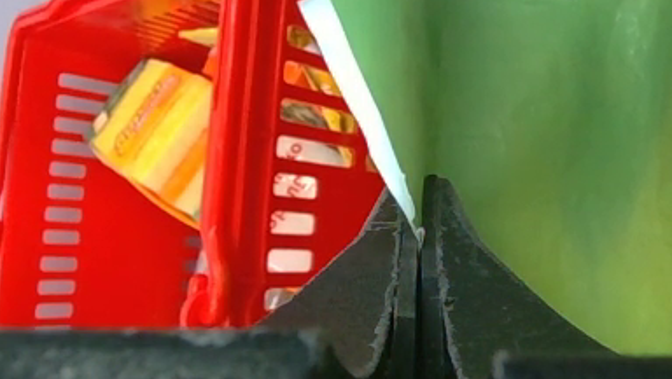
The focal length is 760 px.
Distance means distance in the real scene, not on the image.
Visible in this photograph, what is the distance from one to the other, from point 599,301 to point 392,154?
0.05m

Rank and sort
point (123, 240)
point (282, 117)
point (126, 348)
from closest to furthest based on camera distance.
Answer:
point (126, 348)
point (282, 117)
point (123, 240)

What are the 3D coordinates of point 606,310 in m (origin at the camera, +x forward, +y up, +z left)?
(0.145, -0.023, -0.053)

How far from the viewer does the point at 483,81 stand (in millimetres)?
146

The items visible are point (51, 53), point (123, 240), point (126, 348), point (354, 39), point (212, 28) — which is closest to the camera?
point (126, 348)

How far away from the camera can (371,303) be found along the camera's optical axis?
3.51 inches

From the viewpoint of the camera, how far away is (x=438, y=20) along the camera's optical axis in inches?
5.69

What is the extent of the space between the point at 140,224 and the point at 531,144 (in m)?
0.47

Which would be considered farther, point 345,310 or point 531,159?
point 531,159

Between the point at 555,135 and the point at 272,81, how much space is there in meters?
0.17

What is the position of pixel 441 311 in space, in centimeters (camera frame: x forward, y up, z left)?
(8.7, -1.4, -1.2)

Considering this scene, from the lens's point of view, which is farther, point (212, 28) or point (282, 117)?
point (212, 28)

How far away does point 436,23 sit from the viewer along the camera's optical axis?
144mm

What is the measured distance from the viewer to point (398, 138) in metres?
0.12

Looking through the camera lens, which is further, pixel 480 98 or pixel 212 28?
pixel 212 28

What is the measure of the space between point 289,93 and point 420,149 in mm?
185

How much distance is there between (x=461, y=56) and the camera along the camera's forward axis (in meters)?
0.15

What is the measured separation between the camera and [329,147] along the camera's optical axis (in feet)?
1.09

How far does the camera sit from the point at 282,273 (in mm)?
316

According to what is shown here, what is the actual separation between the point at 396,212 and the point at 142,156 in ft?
1.14

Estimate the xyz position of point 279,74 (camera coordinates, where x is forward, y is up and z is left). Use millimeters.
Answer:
(298, 46, 21)

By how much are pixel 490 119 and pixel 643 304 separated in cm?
4.9

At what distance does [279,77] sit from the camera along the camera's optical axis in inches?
11.75
